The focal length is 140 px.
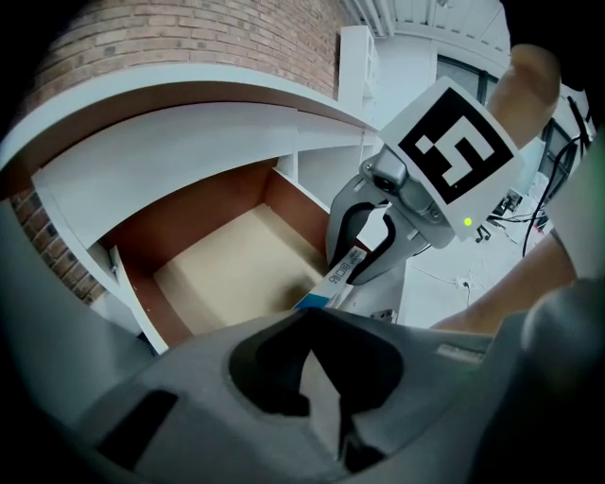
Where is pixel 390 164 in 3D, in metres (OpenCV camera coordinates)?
(0.059, -0.052, 0.084)

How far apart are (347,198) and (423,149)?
3.28 inches

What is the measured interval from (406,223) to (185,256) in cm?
31.7

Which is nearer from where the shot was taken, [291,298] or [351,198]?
[351,198]

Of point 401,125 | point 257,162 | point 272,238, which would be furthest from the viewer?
point 272,238

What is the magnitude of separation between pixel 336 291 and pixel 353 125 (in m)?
0.572

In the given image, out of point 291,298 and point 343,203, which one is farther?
point 291,298

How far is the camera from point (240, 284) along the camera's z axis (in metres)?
0.225

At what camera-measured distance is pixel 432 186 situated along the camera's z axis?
73mm

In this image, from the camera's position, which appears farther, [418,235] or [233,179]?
[233,179]

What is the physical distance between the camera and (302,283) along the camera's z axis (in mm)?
270

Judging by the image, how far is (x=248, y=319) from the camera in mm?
200

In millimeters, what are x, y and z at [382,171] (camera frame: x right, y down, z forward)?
(53, -48, 88)

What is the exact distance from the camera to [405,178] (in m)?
0.086

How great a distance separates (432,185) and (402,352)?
97 mm

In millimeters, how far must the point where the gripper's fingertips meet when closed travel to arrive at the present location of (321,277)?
187

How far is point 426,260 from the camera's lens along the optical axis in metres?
0.841

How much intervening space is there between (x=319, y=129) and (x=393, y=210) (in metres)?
0.293

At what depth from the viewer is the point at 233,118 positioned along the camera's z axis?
12.2 centimetres

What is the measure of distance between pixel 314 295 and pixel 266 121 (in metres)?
0.227

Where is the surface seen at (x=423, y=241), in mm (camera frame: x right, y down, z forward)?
(104, 2, 106)

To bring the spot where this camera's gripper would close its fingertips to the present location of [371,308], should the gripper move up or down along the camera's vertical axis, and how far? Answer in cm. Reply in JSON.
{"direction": "down", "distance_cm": 3.8}

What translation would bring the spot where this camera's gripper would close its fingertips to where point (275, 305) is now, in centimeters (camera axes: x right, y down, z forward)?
(-6.0, 6.1, 11.9)

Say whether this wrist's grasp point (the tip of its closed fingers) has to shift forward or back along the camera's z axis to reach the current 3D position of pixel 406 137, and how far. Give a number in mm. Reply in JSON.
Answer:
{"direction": "back", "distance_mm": 38}

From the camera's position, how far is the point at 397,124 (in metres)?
0.074

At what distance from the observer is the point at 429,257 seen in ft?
2.742

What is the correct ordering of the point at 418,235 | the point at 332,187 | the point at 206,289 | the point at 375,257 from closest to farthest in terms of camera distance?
the point at 418,235 < the point at 375,257 < the point at 206,289 < the point at 332,187
